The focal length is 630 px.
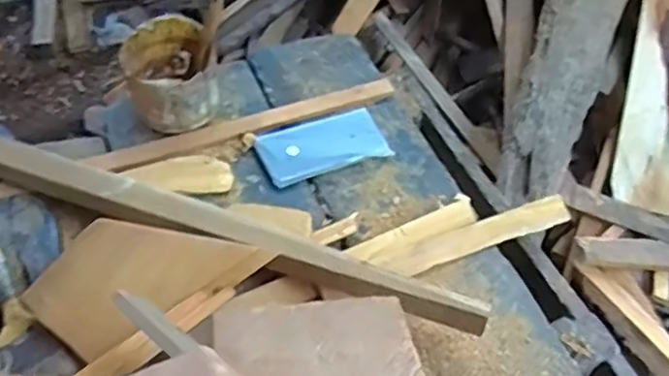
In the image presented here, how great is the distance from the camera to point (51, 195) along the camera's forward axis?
2.613ft

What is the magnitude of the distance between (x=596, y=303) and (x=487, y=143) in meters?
0.477

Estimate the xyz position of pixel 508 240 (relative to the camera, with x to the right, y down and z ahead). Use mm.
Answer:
(229, 69, 834)

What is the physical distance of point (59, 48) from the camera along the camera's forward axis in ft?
5.796

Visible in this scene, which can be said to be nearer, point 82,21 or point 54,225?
point 54,225

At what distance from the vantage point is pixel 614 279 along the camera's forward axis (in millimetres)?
1264

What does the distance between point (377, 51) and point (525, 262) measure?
0.977m

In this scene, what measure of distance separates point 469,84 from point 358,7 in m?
0.341

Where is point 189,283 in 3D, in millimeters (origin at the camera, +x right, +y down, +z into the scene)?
(-154, 102, 675)

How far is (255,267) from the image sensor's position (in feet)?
2.247

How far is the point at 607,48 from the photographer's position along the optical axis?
1.261 metres

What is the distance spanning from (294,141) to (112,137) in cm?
26.6

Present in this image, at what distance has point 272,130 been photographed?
0.897 meters

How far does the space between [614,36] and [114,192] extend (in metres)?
1.047

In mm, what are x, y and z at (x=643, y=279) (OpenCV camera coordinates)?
(653, 194, 1341)

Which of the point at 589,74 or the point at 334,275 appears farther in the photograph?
the point at 589,74

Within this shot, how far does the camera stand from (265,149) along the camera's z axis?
86.5 centimetres

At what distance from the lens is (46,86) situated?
5.709ft

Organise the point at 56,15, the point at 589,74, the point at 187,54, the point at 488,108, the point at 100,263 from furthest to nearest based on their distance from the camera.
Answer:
1. the point at 56,15
2. the point at 488,108
3. the point at 589,74
4. the point at 187,54
5. the point at 100,263

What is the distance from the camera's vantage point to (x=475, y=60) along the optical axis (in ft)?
5.443

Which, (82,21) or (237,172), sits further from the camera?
(82,21)

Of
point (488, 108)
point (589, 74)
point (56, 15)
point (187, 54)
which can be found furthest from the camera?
point (56, 15)

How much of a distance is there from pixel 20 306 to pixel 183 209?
7.89 inches
